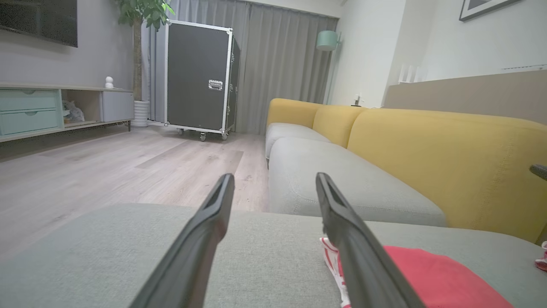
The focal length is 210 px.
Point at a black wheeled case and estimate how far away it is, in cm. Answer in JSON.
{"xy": [199, 76], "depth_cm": 235.7}
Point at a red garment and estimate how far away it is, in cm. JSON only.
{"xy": [440, 277], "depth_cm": 25.9}
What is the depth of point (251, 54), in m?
3.35
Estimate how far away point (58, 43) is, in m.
1.79
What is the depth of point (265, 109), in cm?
357.5
